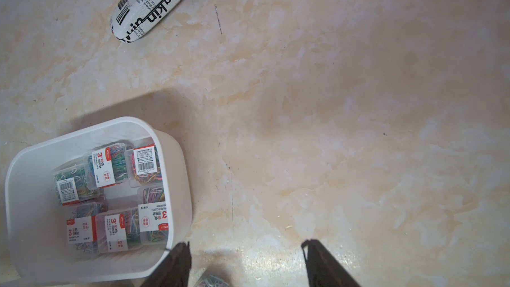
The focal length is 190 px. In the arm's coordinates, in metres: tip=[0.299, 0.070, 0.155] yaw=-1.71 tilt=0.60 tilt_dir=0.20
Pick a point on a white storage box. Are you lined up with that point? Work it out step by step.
White storage box: pixel (44, 262)
Spot straight below the gripper: (273, 205)
Gap right in the picture ≈ -0.319 m
Gap up in the picture ≈ -0.081 m
Picture right, in the arm's axes = (cos(yaw), sin(yaw)) = (cos(-1.71), sin(-1.71)) = (-0.139, -0.990)
Picture up, in the arm's axes = (-sin(yaw), cos(yaw)) = (0.990, -0.139)
Move = gap right * picture right + gap up * picture up = -0.319 * (-0.139, -0.990) + (-0.081) * (0.990, -0.139) = (-0.036, 0.327) m
Target = tip + move = (0.299, 0.070) + (-0.036, 0.327) = (0.263, 0.397) m
Distance to move = sqrt((-0.036)^2 + 0.327^2) = 0.329 m
Lined up (within 0.02 m)? 0.329 >= 0.02, so no
